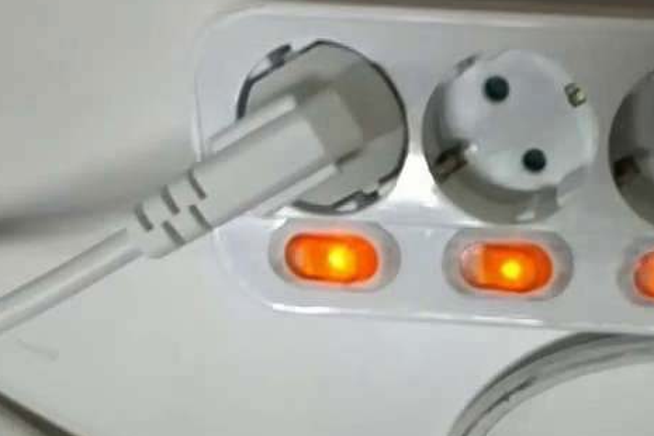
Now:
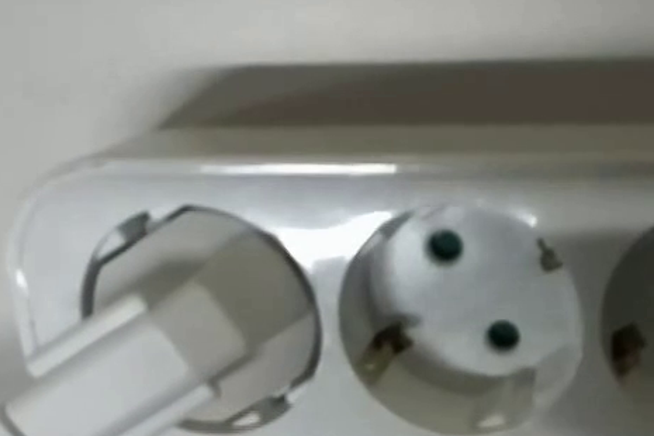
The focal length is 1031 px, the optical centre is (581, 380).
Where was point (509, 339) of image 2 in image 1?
[538, 163]
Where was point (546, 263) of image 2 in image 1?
[572, 100]
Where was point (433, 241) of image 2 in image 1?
[488, 84]
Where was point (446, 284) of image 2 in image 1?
[495, 117]
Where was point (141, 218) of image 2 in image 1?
[284, 49]
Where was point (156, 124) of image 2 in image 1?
out of view
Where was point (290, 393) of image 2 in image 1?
[380, 188]
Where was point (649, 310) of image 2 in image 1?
[642, 144]
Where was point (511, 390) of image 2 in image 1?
[538, 200]
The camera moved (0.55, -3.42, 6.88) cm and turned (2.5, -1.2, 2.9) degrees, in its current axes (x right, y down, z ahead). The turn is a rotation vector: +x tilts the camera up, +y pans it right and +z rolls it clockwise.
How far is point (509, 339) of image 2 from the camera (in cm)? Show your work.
In image 1: (538, 163)
Lens distortion: small
Without the rotation = (538, 163) rotated by (-2.5, 1.2, -2.9) degrees = (550, 212)
Disparity in y = 212 - 339 = -127 px
Pixels from centre = 212 - 380 = -168 px
Depth = (focal length · move down - pixels from centre · move ahead) / disparity = (1031 · (-3.42) - (-168) · 6.88) / (-127) = (-3526.02 - (-1155.84)) / (-127) = -2370.18 / (-127) = 18.7 cm
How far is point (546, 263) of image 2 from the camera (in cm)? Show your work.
In image 1: (572, 100)
Lens distortion: small
Without the rotation = (572, 100) rotated by (-2.5, 1.2, -2.9) degrees = (581, 148)
Disparity in y = 148 - 263 = -115 px
Pixels from centre = 148 - 380 = -232 px
Depth = (focal length · move down - pixels from centre · move ahead) / disparity = (1031 · (-3.42) - (-232) · 6.88) / (-115) = (-3526.02 - (-1596.16)) / (-115) = -1929.86 / (-115) = 16.8 cm
